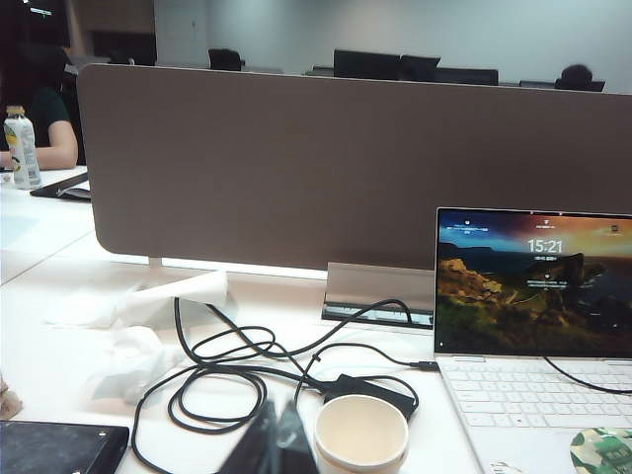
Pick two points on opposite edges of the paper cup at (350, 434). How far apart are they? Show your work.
Actual size ≈ 7.2 cm
Edges: (314, 434), (408, 434)
Size in the image = 408 - 314 = 94 px
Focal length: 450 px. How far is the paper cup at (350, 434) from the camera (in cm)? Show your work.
Distance from the camera = focal length · actual size / size in the image = 450 · 7.2 / 94 = 34.5 cm
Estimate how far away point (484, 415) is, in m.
0.493
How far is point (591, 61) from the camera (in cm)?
366.8
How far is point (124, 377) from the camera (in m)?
0.482
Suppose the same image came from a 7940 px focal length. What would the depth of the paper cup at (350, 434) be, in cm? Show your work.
Distance from the camera = focal length · actual size / size in the image = 7940 · 7.2 / 94 = 608.2 cm
